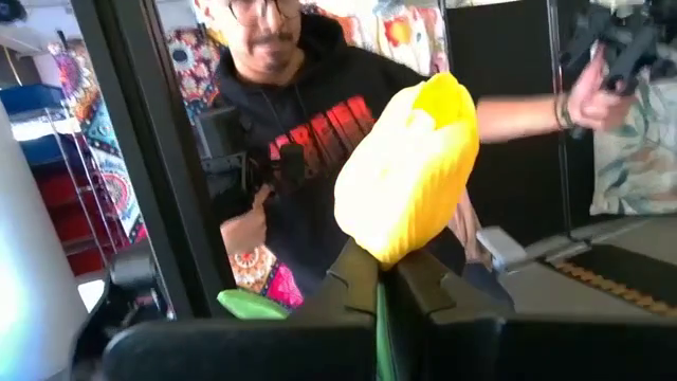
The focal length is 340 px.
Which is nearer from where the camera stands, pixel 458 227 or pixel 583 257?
pixel 458 227

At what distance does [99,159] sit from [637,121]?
3357 mm

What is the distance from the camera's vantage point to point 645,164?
260.9cm

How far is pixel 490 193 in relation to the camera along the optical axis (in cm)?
261.3

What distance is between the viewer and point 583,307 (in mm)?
2018

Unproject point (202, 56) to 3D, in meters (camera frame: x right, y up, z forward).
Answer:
(-0.587, 0.574, 1.480)

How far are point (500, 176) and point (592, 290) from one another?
94.3cm

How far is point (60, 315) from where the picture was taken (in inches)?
90.52

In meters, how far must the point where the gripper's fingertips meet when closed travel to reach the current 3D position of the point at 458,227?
1.565

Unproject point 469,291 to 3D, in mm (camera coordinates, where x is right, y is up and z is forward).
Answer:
(25, -20, 66)

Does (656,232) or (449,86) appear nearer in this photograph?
(449,86)

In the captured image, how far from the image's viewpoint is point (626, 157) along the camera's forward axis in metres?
2.590

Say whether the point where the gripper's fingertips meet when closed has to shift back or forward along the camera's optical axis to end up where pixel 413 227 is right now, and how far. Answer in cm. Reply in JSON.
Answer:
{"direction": "back", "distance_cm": 2.5}

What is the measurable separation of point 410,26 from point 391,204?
7.139 ft

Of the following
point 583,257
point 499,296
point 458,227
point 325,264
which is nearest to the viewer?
point 325,264

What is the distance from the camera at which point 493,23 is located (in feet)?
7.273

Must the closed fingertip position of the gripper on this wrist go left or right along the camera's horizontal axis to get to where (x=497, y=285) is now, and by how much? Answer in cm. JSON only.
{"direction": "right", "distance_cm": 63.4}

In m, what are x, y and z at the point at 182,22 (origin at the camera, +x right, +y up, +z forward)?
(-0.655, 0.701, 1.435)

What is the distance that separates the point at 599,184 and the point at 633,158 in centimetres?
29.3

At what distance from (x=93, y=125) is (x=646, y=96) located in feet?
11.100

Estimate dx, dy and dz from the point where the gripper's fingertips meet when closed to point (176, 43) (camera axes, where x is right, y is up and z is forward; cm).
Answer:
(-69.4, 63.2, 133.0)

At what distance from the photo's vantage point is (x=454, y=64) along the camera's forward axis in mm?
2192

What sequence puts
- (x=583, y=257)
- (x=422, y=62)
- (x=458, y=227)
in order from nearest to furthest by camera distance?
(x=458, y=227), (x=422, y=62), (x=583, y=257)

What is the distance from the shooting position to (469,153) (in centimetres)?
8.6

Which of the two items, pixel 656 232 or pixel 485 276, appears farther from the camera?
pixel 656 232

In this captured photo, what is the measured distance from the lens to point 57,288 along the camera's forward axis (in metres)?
2.259

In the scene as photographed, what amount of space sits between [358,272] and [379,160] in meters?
0.031
